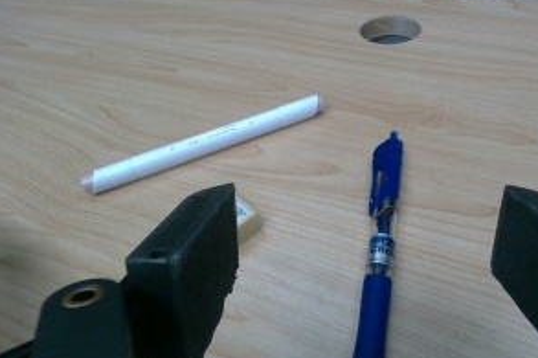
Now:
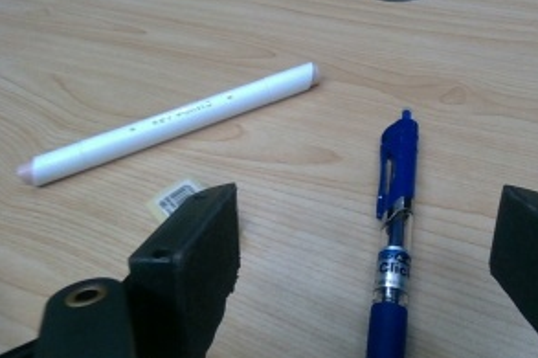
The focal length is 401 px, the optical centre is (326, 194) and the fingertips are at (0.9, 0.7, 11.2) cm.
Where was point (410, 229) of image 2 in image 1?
[395, 223]
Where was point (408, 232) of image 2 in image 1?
[393, 224]
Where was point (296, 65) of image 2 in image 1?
[304, 96]
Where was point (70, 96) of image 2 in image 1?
[116, 123]
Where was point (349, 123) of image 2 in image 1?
[347, 143]
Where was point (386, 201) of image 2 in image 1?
[376, 201]
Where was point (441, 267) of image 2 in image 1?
[420, 251]
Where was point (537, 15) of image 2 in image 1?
[504, 55]
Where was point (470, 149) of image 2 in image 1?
[445, 162]
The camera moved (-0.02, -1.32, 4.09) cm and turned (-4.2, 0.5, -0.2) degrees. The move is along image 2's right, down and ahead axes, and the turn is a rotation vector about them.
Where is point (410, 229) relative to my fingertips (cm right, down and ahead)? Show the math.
Same point in image 1: (395, 223)
Lens distortion: small
With the camera's turn undone = (395, 223) rotated by (4.2, -0.5, 0.2) degrees = (391, 194)
Parallax in y = 194 - 229 = -35 px
Pixels from centre = 194 - 194 = 0 px
Depth = (focal length · move down - pixels from centre · move ahead) / parallax = (401 · (-1.32) - 0 · 4.09) / (-35) = (-529.32 - 0) / (-35) = -529.32 / (-35) = 15.1 cm
Right of the camera = (x - centre x) · depth / focal length = (410 - 326) · 15.1 / 401 = 3.2 cm
Down from the camera = (y - centre y) · depth / focal length = (229 - 194) · 15.1 / 401 = 1.3 cm
From the fingertips = (right, down, depth) - fingertips = (3.2, 1.3, 15.1) - (0.9, 0.7, 11.2) = (2.3, 0.6, 3.9) cm
Between the fingers? no
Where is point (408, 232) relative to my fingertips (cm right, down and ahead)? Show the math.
Same point in image 1: (393, 224)
Lens distortion: small
With the camera's turn undone = (393, 224) rotated by (4.2, -0.5, 0.2) degrees = (389, 195)
Parallax in y = 195 - 232 = -37 px
Pixels from centre = 195 - 194 = 1 px
Depth = (focal length · move down - pixels from centre · move ahead) / parallax = (401 · (-1.32) - 1 · 4.09) / (-37) = (-529.32 - 4.09) / (-37) = -533.41 / (-37) = 14.4 cm
Right of the camera = (x - centre x) · depth / focal length = (408 - 326) · 14.4 / 401 = 2.9 cm
Down from the camera = (y - centre y) · depth / focal length = (232 - 194) · 14.4 / 401 = 1.4 cm
From the fingertips = (right, down, depth) - fingertips = (2.9, 1.4, 14.4) - (0.9, 0.7, 11.2) = (2.0, 0.7, 3.2) cm
Between the fingers? no
